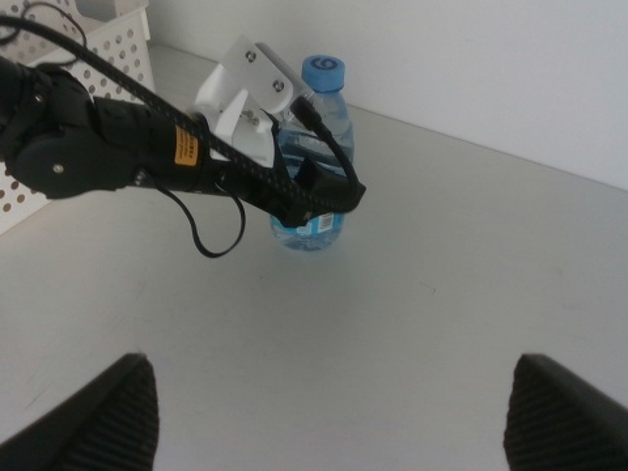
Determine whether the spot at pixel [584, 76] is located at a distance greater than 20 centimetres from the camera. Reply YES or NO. YES
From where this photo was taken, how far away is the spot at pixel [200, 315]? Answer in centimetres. 48.3 centimetres
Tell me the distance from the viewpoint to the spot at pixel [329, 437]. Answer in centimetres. 40.1 centimetres
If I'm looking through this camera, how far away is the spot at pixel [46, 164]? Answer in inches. 12.8 inches
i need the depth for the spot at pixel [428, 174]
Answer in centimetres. 61.3 centimetres
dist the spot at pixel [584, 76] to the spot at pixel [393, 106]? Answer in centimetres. 20.5 centimetres
